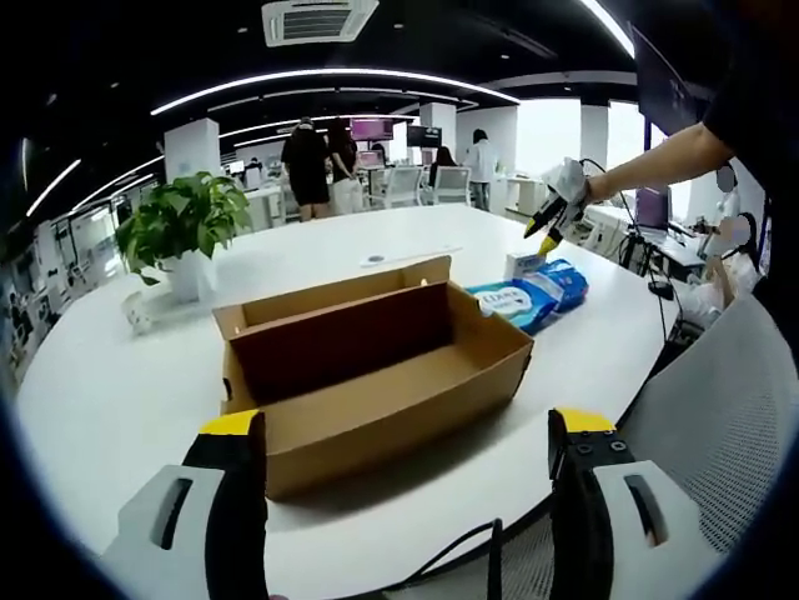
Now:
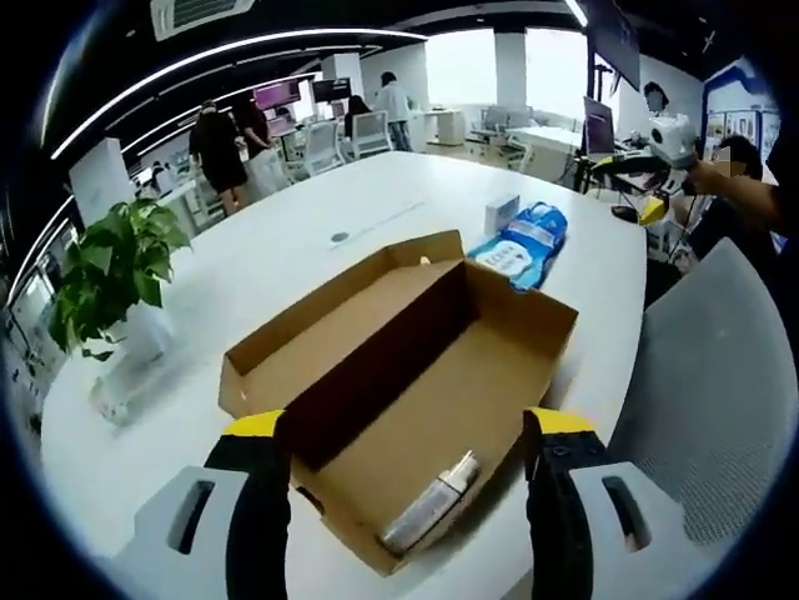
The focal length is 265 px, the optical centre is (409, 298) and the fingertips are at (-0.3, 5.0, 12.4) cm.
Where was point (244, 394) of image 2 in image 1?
[238, 330]
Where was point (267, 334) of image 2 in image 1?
[279, 303]
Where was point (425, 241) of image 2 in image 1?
[428, 264]
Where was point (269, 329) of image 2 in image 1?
[281, 299]
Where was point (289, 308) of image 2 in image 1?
[303, 290]
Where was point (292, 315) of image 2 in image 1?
[303, 296]
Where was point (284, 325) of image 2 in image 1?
[293, 301]
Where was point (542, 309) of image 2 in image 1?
[502, 334]
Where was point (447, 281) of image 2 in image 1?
[426, 295]
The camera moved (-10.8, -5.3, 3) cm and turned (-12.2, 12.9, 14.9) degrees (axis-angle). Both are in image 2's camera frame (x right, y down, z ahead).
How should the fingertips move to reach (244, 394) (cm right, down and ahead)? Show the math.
Match in image 1: (238, 330)
Lens distortion: large, but it mostly cancels out here
With the camera's turn undone = (238, 330) rotated by (12.2, -12.9, -14.9) degrees = (154, 333)
Parallax in x = 154 − 244 = -90 px
Pixels from centre = 154 − 409 = -255 px
Depth = (focal length × move right − pixels from centre × move ahead) ÷ parallax = (265 × (-10.8) − (-255) × 3) ÷ (-90) = (-2862 − (-765)) ÷ (-90) = -2097 ÷ (-90) = 23.3 cm
Right of the camera ≈ -18.0 cm
Down from the camera ≈ 10.4 cm
From the fingertips = (right, down, depth) − fingertips = (-18.0, 10.4, 23.3) − (-0.3, 5.0, 12.4) = (-17.7, 5.4, 10.9) cm
Would closing now pinch that exact spot? no
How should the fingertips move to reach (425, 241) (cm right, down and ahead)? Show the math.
Match in image 1: (428, 264)
Lens distortion: small
With the camera's turn undone = (428, 264) rotated by (12.2, -12.9, -14.9) degrees = (350, 208)
Parallax in x = 350 − 425 = -75 px
Pixels from centre = 350 − 409 = -59 px
Depth = (focal length × move right − pixels from centre × move ahead) ÷ parallax = (265 × (-10.8) − (-59) × 3) ÷ (-75) = (-2862 − (-177)) ÷ (-75) = -2685 ÷ (-75) = 35.8 cm
Right of the camera = (x − centre x) × depth ÷ focal length = (425 − 409) × 35.8 ÷ 265 = 2.2 cm
Down from the camera = (y − centre y) × depth ÷ focal length = (241 − 298) × 35.8 ÷ 265 = -7.7 cm
From the fingertips = (right, down, depth) − fingertips = (2.2, -7.7, 35.8) − (-0.3, 5.0, 12.4) = (2.5, -12.7, 23.4) cm
Would closing now pinch that exact spot? no
